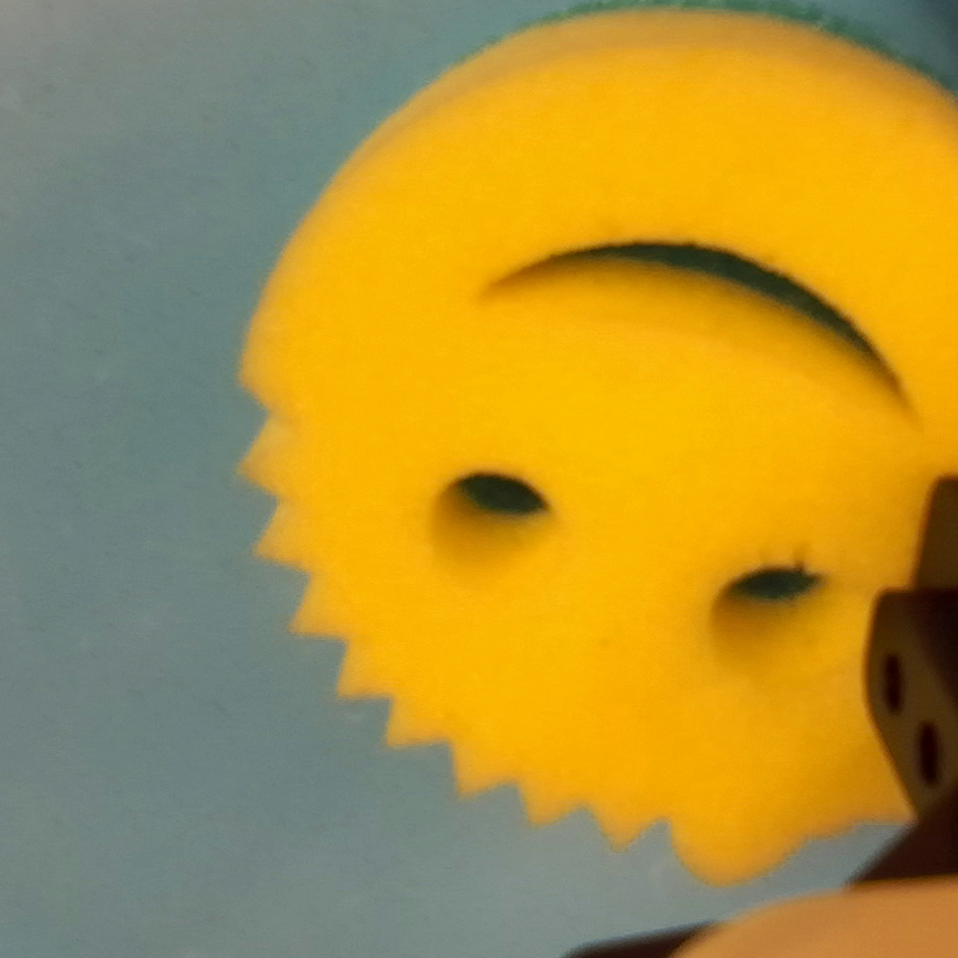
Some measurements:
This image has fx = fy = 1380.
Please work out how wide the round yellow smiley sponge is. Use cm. 7.8
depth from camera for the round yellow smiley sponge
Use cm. 15.0
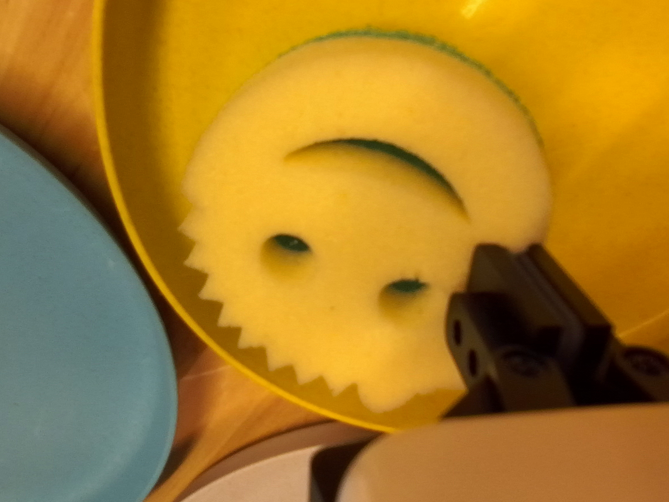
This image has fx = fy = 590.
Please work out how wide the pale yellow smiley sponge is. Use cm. 7.7
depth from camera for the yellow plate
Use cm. 18.0
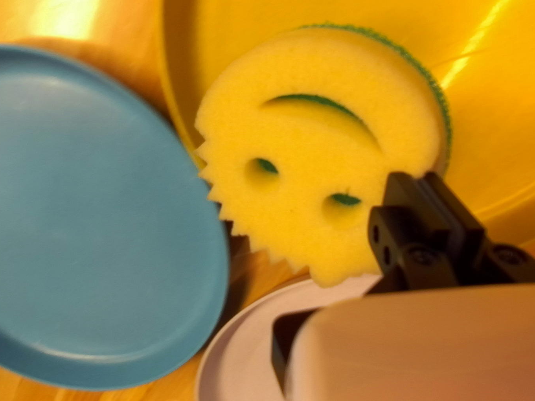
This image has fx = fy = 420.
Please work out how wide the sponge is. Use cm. 7.3
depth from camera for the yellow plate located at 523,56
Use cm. 20.4
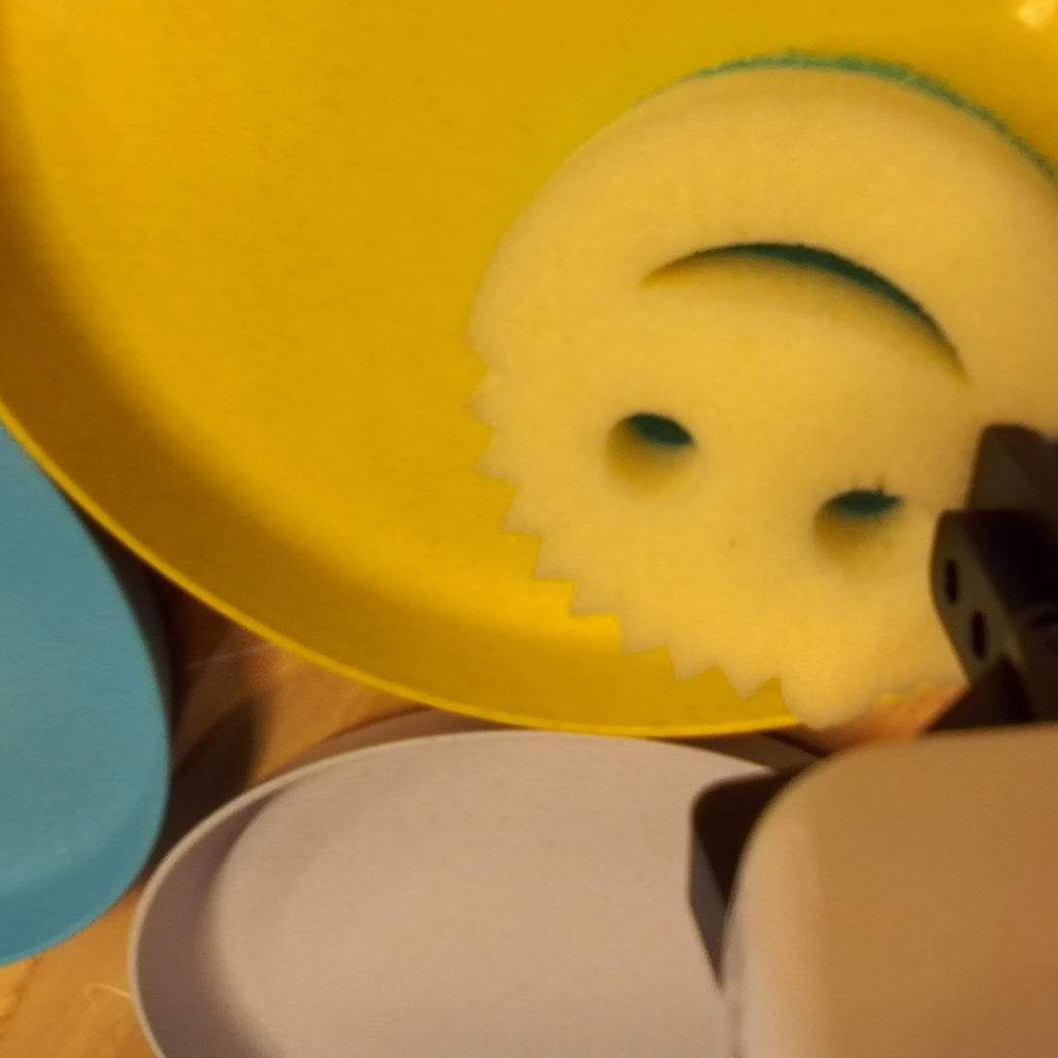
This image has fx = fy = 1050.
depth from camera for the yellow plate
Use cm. 18.8
